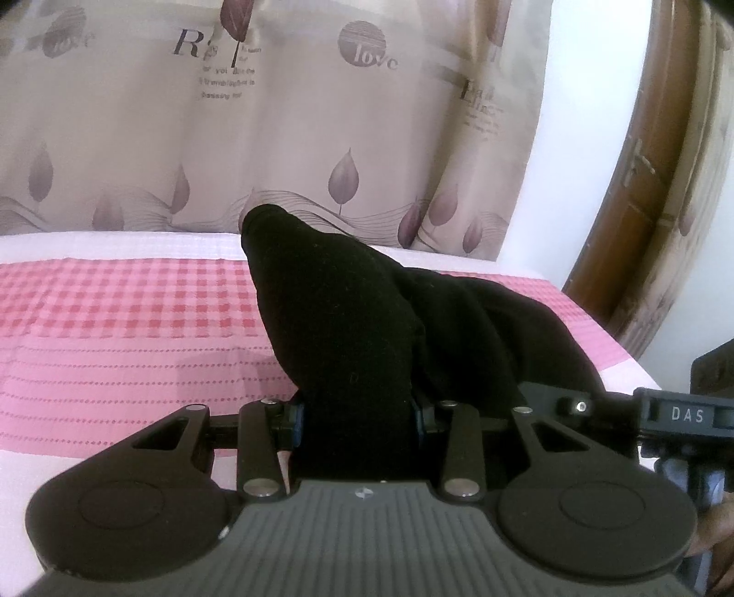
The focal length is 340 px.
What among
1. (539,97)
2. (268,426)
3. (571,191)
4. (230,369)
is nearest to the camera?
(268,426)

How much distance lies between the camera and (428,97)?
0.479 meters

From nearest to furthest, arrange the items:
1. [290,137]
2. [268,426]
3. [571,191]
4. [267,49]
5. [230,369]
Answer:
[268,426] → [230,369] → [267,49] → [290,137] → [571,191]

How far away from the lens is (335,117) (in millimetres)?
459

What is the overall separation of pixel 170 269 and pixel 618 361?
0.758 meters

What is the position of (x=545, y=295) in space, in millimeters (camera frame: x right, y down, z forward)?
(393, -17, 656)

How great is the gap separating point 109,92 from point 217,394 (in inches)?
17.03

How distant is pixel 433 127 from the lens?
0.518 metres

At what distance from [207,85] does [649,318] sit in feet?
5.545

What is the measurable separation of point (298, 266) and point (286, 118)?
1.288 ft

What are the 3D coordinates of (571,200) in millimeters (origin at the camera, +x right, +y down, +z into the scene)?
(556, -271, 748)

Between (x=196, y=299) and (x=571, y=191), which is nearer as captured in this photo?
(x=196, y=299)

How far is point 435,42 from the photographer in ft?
1.366

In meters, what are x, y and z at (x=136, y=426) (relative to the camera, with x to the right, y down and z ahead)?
(-0.175, 0.096, 0.209)

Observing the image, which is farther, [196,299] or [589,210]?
[589,210]

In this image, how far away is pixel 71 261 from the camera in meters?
0.330

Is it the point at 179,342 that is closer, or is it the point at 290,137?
the point at 179,342

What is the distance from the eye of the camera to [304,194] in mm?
525

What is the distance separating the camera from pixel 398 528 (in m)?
0.050

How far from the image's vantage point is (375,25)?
376 millimetres

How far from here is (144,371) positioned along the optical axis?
25.6cm

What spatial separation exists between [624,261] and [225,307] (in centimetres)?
138.1

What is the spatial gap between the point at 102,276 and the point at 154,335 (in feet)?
0.452
